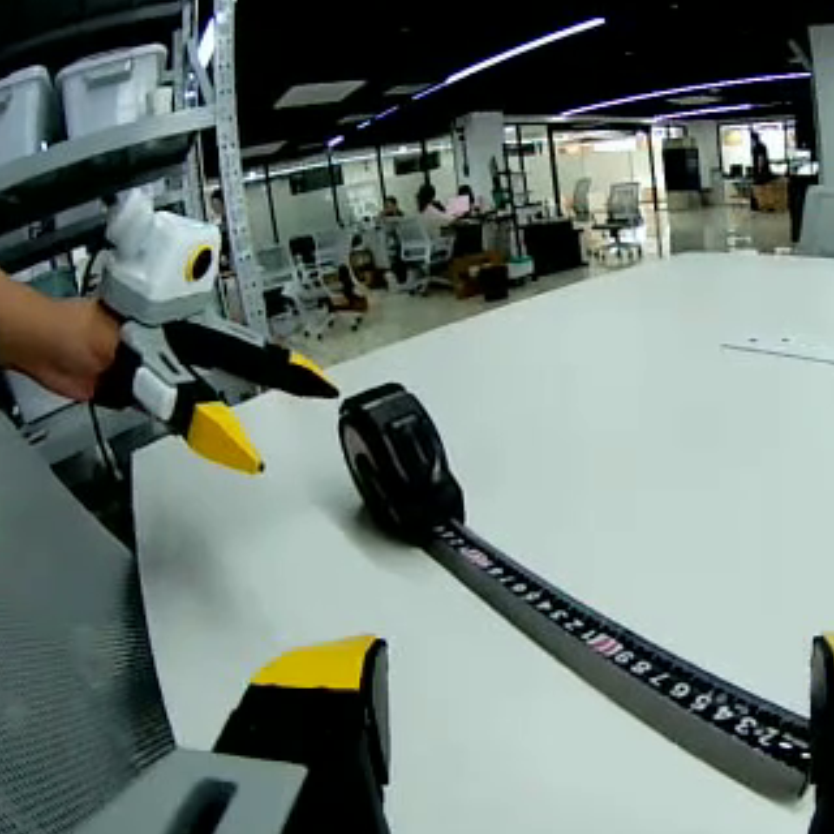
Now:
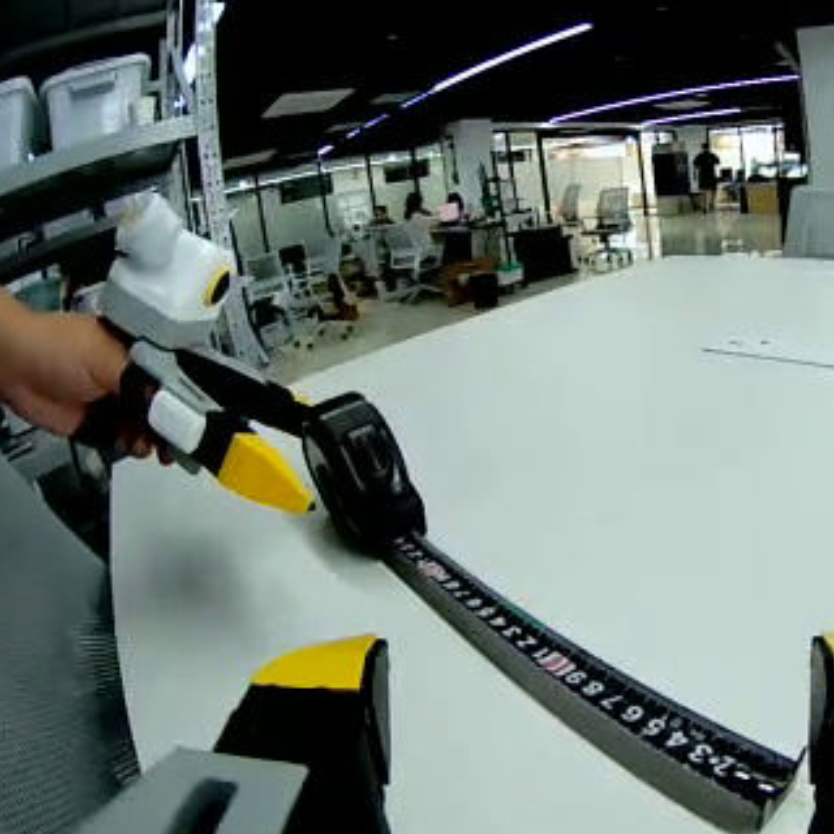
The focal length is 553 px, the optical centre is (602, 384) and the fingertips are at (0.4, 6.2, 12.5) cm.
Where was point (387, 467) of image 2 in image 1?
[429, 457]
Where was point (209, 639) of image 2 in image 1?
[243, 627]
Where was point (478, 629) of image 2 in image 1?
[523, 613]
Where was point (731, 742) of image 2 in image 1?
[775, 714]
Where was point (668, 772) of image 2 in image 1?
[716, 744]
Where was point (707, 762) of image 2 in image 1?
[752, 734]
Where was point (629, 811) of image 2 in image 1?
[664, 790]
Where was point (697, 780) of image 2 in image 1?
[744, 750]
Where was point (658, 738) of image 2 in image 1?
[705, 712]
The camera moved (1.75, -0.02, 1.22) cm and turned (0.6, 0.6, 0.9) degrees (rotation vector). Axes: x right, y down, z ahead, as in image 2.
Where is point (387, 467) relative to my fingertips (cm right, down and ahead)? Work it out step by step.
In image 1: (429, 457)
Lens distortion: too large to triangulate
Depth by eye ≈ 28.6 cm
Right of the camera ≈ -11.9 cm
Down from the camera ≈ 4.6 cm
From the fingertips = (right, down, depth) - fingertips = (-11.9, 4.6, 28.6) - (0.4, 6.2, 12.5) = (-12.3, -1.6, 16.1) cm
Would the fingertips close on that exact spot? no
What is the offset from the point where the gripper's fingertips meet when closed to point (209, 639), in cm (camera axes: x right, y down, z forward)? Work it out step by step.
In image 1: (243, 627)
Lens distortion: too large to triangulate
Depth by eye ≈ 21.7 cm
Right of the camera ≈ -21.1 cm
Down from the camera ≈ 13.7 cm
From the fingertips = (right, down, depth) - fingertips = (-21.1, 13.7, 21.7) - (0.4, 6.2, 12.5) = (-21.5, 7.5, 9.2) cm
Would the fingertips close on that exact spot? no
